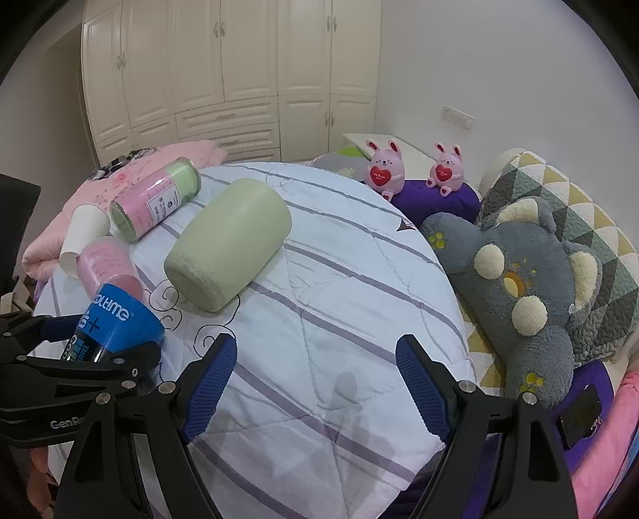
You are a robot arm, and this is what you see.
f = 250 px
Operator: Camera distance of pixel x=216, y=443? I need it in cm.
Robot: 11.8 cm.
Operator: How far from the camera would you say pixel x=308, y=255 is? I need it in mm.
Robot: 240 mm.
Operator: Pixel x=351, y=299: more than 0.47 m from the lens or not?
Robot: Nope.
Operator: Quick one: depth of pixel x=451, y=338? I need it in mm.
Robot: 176 mm.
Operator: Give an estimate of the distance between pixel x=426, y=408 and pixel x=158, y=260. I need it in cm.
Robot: 27.7 cm.
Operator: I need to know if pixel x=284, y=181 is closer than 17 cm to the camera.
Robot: Nope.
